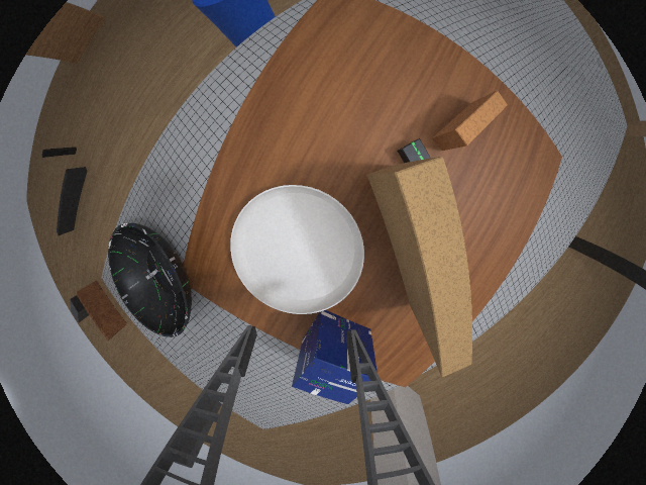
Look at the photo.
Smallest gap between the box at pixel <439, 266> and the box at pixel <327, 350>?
56 mm
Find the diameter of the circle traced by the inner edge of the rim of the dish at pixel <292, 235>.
132 mm
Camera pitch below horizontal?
72°
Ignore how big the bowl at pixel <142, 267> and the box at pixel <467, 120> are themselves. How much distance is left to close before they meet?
289 mm
